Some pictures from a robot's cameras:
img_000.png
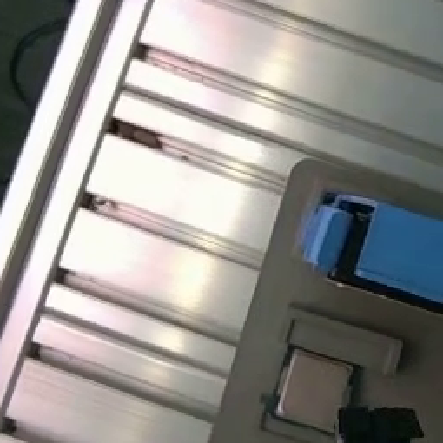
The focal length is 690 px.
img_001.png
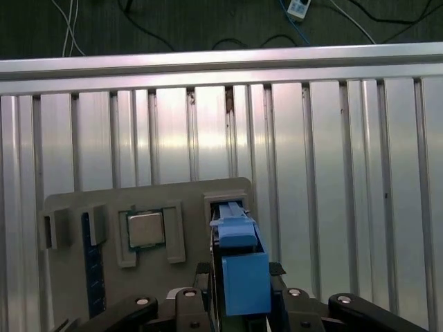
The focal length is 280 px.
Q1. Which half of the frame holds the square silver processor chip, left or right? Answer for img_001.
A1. left

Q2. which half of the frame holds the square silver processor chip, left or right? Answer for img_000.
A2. right

